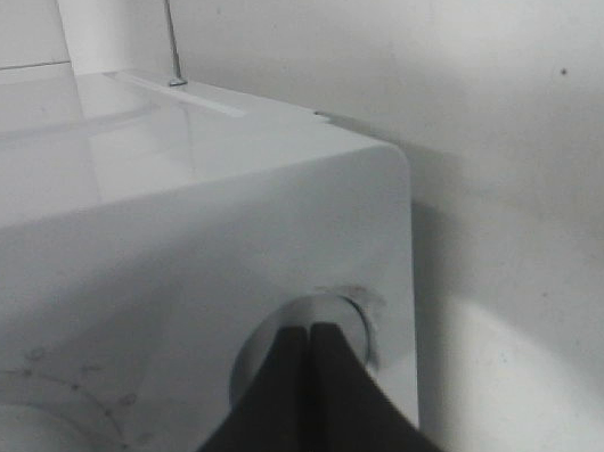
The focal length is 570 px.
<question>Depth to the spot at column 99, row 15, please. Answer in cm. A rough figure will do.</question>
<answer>48 centimeters.</answer>
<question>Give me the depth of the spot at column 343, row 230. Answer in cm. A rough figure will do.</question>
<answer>11 centimeters.</answer>
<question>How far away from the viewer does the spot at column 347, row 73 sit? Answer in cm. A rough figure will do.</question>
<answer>16 centimeters.</answer>
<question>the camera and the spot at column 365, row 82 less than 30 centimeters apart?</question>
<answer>Yes.</answer>
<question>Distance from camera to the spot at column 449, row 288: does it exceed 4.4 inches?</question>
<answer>Yes.</answer>
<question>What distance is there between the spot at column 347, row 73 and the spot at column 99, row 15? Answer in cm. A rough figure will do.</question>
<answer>39 centimeters.</answer>
